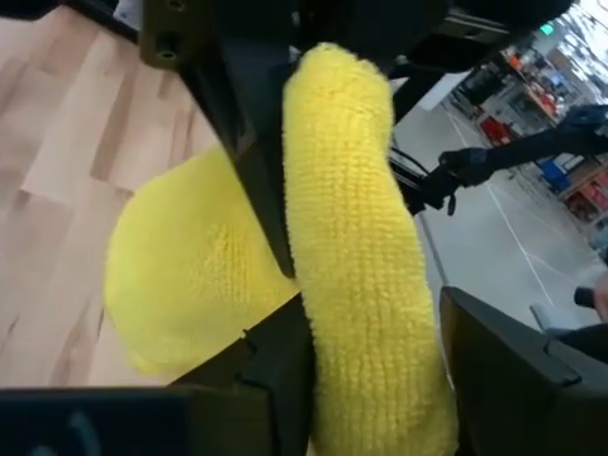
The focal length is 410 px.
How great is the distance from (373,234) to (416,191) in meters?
0.839

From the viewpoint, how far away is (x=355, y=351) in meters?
0.080

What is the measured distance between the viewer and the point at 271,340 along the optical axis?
2.92 inches

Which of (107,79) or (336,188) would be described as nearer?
(336,188)

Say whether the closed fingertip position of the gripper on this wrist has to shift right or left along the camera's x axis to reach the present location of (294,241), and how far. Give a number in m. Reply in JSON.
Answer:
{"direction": "left", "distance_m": 0.023}

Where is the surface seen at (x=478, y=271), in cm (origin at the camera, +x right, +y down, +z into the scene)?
(124.3, 31.2, 280.2)

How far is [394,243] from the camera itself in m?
0.081

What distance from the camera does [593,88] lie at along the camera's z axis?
149.93 inches

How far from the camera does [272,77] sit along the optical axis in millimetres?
97

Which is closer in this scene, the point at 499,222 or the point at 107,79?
the point at 107,79

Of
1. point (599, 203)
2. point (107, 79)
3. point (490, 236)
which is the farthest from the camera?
point (599, 203)

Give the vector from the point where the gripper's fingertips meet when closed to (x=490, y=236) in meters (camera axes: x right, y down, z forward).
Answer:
(1.578, 0.051, 3.246)

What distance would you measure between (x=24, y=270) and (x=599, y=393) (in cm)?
38.7

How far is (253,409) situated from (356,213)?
0.140 ft

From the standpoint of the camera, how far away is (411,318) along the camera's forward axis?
0.261ft

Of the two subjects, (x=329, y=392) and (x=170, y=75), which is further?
(x=170, y=75)

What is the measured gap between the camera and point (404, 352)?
3.09 inches

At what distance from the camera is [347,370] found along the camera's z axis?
0.080 metres

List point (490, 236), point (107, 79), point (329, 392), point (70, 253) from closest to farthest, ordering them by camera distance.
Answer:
point (329, 392) → point (70, 253) → point (107, 79) → point (490, 236)

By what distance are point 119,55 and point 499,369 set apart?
0.627 meters

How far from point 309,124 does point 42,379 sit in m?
0.309

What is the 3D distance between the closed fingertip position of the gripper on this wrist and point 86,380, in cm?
29.3

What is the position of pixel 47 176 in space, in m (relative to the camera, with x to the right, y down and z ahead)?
(-0.234, -0.047, 0.401)

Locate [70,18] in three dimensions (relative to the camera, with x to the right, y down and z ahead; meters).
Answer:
(-0.295, -0.267, 0.554)

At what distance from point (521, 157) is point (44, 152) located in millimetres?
753

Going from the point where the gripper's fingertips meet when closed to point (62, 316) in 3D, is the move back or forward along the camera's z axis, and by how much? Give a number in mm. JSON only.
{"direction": "forward", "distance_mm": 228}

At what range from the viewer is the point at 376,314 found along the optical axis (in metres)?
0.079
